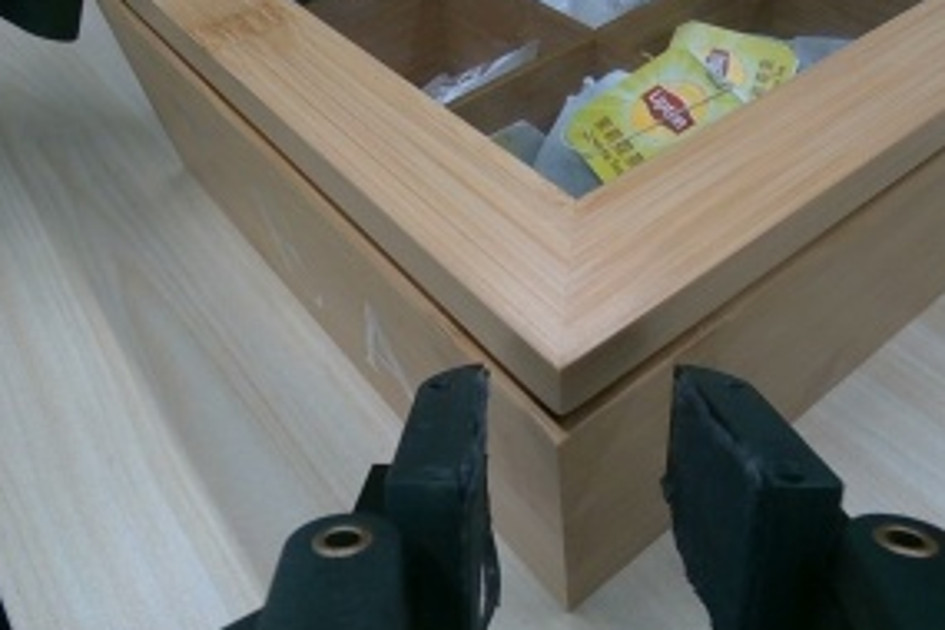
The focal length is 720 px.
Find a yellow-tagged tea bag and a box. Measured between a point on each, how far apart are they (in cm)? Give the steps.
Yellow-tagged tea bag: at (664, 101), depth ≈ 15.0 cm
Box: at (757, 253), depth ≈ 10.8 cm
Difference across the image ≈ 3.9 cm
Depth difference = 15.0 - 10.8 = 4.2 cm
Distance = √(difference across the image² + depth difference²) = √(3.9² + 4.2²) = 5.7 cm
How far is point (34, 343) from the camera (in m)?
0.231
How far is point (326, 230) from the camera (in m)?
0.149
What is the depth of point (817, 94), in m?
0.125
